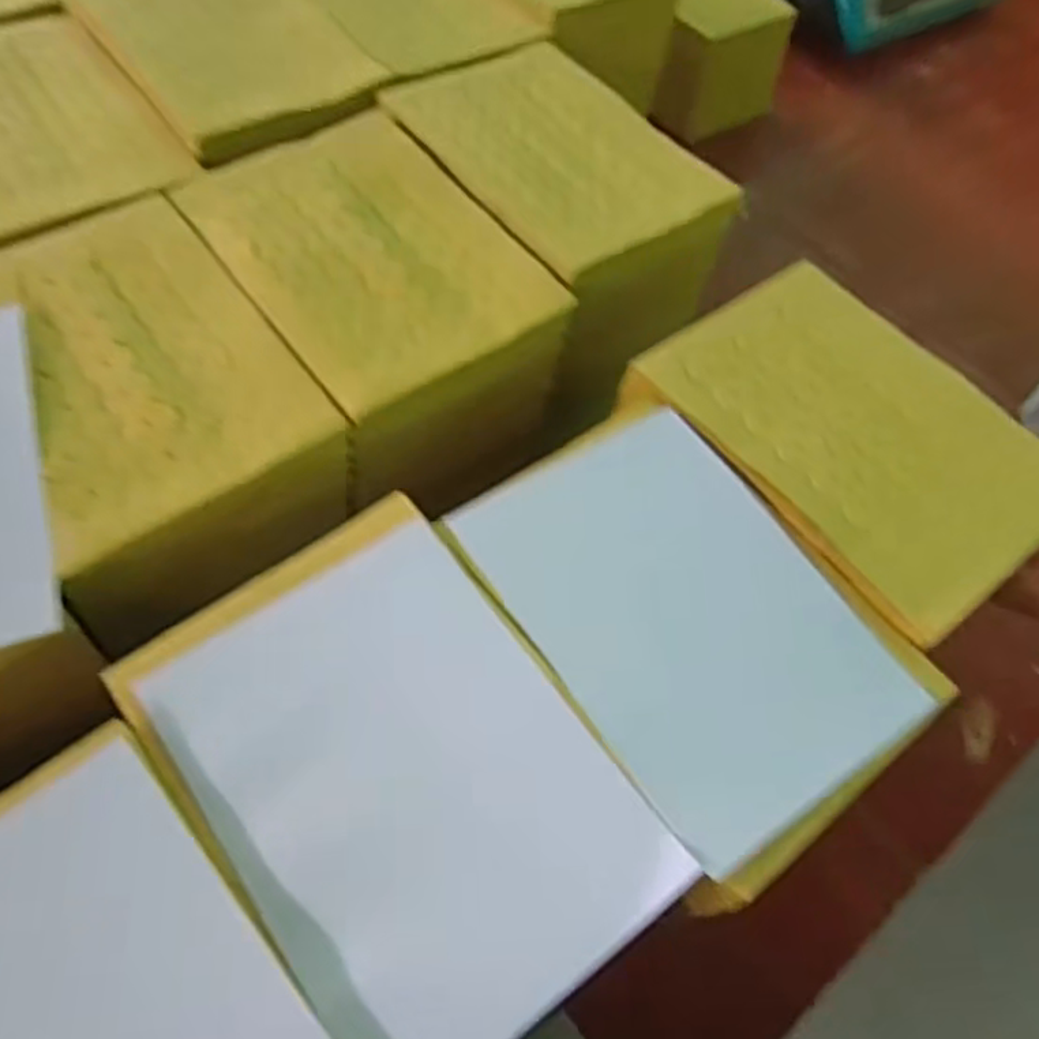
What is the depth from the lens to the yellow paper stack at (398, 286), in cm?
43.4
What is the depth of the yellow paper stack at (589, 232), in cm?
47.8
